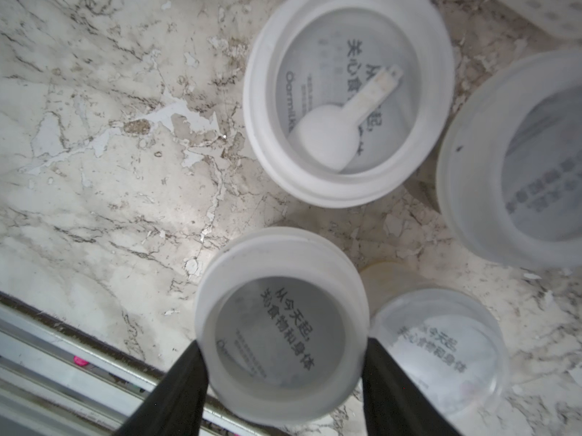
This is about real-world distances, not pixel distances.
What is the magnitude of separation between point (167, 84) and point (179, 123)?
22 millimetres

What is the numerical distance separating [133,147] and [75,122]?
3.9cm

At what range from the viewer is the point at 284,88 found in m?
0.082

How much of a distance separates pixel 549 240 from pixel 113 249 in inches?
9.08

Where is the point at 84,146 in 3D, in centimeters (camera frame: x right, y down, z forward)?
(-13.6, -4.4, 15.2)

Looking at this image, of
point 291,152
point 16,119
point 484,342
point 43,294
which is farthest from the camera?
point 43,294

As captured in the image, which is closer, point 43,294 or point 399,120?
point 399,120

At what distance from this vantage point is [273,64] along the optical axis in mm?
74

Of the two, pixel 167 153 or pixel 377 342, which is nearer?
pixel 377 342

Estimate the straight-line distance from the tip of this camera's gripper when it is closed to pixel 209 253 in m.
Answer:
0.094

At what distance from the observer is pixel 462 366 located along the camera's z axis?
0.387 ft

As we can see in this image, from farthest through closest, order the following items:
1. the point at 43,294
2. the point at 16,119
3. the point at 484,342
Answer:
the point at 43,294, the point at 16,119, the point at 484,342

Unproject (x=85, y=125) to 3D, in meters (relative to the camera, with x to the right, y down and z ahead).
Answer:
(-0.132, -0.056, 0.150)

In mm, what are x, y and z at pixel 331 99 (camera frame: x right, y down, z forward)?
(14, -39, 87)

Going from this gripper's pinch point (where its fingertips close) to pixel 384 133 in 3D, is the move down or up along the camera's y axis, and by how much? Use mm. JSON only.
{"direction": "up", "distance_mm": 77}

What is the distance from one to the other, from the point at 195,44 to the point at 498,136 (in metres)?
0.155

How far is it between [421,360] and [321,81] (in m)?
0.122

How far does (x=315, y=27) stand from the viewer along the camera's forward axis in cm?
7.7

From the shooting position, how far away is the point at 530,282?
177 millimetres

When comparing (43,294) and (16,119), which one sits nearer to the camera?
(16,119)

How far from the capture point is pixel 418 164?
0.277 feet

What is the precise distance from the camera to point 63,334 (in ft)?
0.588

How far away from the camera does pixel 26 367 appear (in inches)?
7.20

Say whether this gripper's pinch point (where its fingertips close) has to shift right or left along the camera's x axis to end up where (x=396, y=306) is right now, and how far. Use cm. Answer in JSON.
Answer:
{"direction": "right", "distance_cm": 5.3}

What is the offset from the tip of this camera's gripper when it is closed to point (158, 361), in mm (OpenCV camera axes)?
(-99, 55, 91)

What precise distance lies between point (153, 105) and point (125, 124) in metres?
0.022

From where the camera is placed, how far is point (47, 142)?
151 millimetres
